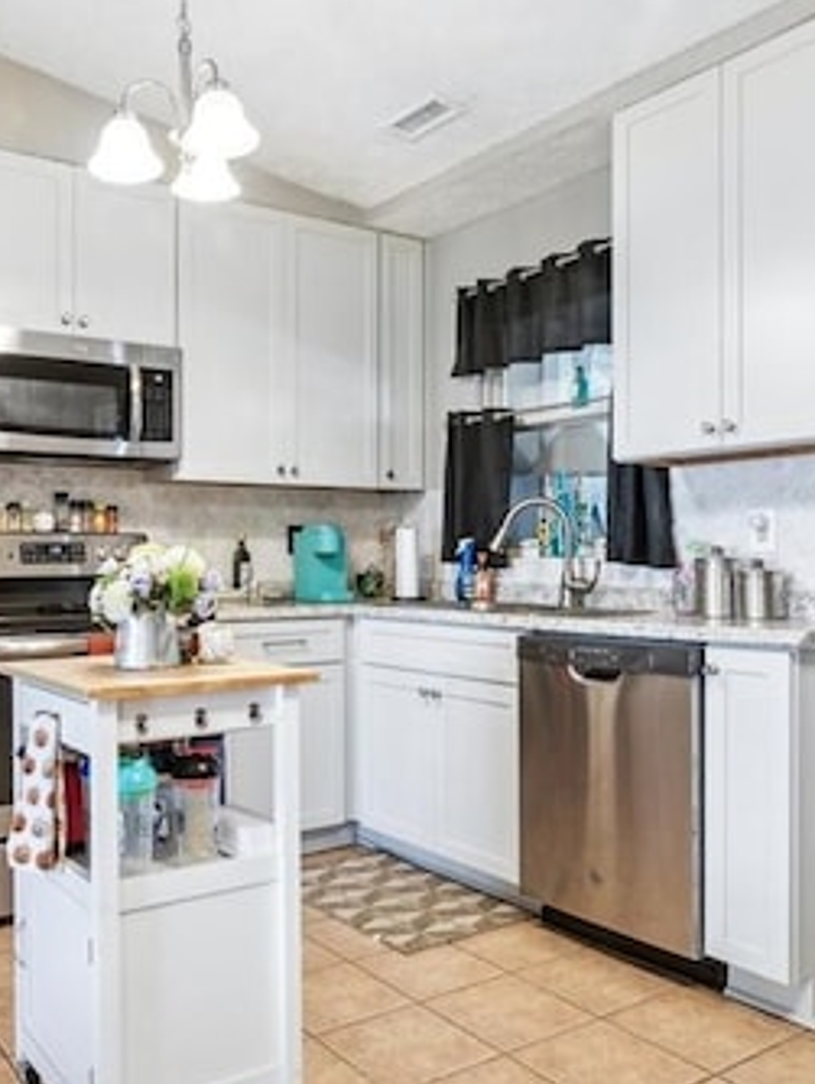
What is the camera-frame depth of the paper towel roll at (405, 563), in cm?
466.8
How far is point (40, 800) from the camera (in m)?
1.997
